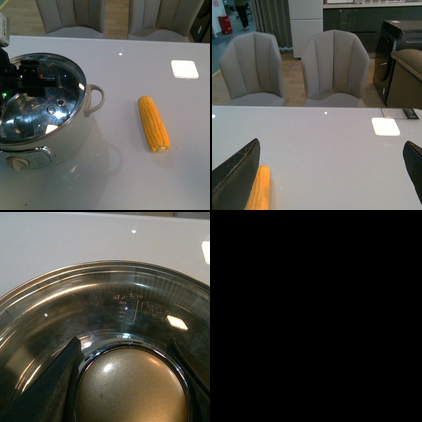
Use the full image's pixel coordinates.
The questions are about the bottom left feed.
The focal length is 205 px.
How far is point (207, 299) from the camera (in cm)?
16.8
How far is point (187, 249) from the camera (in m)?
0.417
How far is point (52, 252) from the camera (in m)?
0.415
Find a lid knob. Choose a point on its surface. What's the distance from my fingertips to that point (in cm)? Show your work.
Where the fingertips would meet: at (122, 345), depth ≈ 10.2 cm
Lid knob: at (133, 388), depth ≈ 7.5 cm
Forward = object depth - fingertip depth = 7.5 - 10.2 = -2.7 cm
Right of the fingertips ≈ 0.2 cm
Down from the fingertips ≈ 1.0 cm
Distance = √(forward² + right² + down²) = √((-2.7)² + 0.2² + 1.0²) = 2.9 cm
